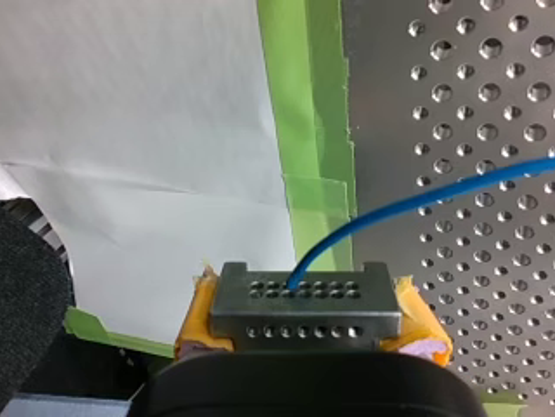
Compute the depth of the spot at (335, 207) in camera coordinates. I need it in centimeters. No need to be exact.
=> Approx. 31 cm.
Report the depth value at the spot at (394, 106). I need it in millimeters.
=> Approx. 253 mm.
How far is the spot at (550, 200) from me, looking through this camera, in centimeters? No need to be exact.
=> Approx. 25 cm.
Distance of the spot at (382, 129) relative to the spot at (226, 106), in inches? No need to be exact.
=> Approx. 4 in.
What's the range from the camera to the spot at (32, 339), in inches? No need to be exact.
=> Approx. 19 in.
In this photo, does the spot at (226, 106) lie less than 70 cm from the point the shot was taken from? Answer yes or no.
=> Yes.
